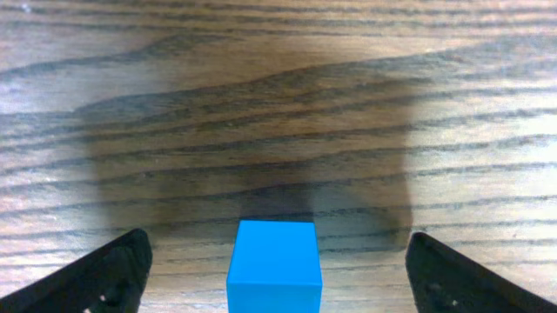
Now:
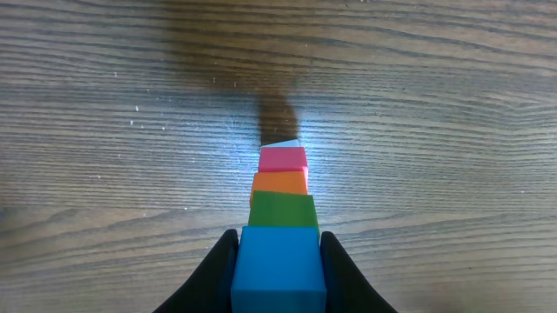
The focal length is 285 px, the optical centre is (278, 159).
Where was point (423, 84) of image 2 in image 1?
out of view
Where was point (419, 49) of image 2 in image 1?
out of view
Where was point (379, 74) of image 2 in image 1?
out of view
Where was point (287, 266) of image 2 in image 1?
moved
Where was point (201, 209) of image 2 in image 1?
out of view
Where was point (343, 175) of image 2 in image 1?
out of view
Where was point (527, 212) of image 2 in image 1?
out of view
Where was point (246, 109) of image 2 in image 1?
out of view
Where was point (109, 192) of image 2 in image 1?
out of view
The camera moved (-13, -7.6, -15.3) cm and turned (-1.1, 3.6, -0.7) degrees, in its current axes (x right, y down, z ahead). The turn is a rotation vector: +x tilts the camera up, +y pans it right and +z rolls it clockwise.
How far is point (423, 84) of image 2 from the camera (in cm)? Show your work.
Same point in image 1: out of view, so can't triangulate
Depth by eye ≈ 18.2 cm
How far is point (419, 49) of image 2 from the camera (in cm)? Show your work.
Same point in image 1: out of view, so can't triangulate
Depth by eye ≈ 17.3 cm
